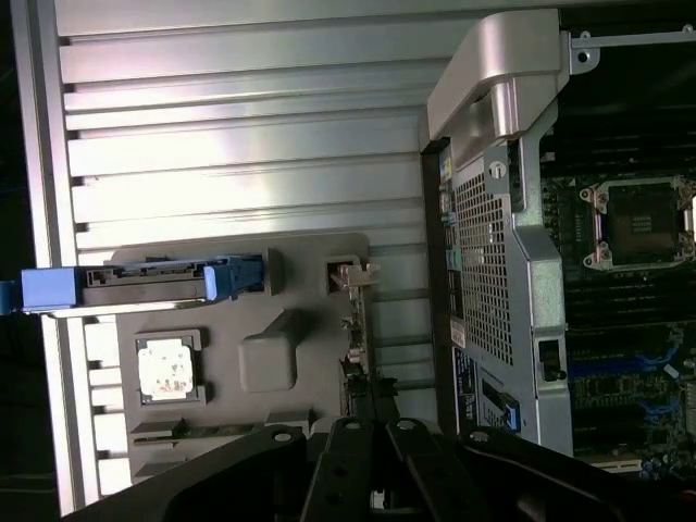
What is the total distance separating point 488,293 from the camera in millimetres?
263

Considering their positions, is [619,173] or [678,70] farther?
[619,173]

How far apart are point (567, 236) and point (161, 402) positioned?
363mm

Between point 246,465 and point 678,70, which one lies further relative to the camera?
point 678,70

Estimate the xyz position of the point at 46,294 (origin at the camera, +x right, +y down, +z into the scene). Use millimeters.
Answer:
(-150, 14, 211)

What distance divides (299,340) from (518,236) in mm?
207

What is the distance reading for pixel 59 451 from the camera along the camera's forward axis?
0.367 metres

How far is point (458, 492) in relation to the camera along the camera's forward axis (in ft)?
0.253

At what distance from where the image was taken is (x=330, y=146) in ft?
1.208

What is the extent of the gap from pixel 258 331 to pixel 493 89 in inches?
10.20

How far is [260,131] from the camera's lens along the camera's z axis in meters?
0.367

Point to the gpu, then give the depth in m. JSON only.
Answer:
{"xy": [356, 327], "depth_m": 0.307}

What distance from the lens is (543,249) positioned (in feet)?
0.681

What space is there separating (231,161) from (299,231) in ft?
0.275

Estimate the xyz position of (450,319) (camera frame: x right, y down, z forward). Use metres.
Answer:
(0.086, 0.044, 0.354)

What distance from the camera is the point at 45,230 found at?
1.205ft

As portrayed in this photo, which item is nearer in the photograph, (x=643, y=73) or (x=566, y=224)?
(x=643, y=73)

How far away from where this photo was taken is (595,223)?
0.350 metres
